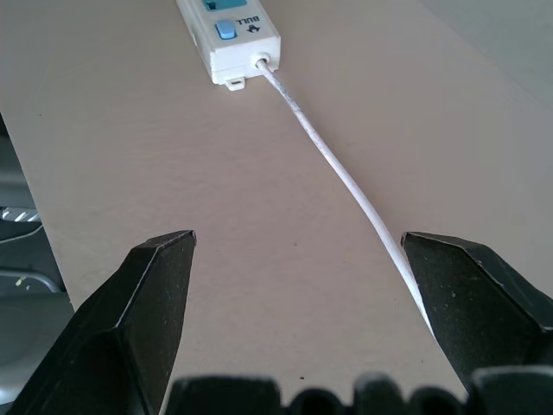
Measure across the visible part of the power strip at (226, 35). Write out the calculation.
Physical size: about 6.3 cm
Opposite edges: (198, 49), (267, 16)
Size in the image = sqrt((267 - 198)^2 + (49 - 16)^2) = 76 px
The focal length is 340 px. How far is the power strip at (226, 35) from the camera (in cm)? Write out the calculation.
Distance = focal length * physical size / size in the image = 340 * 6.3 / 76 = 28.2 cm
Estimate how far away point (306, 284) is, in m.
0.220
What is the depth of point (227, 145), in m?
0.258
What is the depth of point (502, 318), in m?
0.064
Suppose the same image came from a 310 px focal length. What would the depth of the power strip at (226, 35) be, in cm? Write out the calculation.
Distance = focal length * physical size / size in the image = 310 * 6.3 / 76 = 25.7 cm
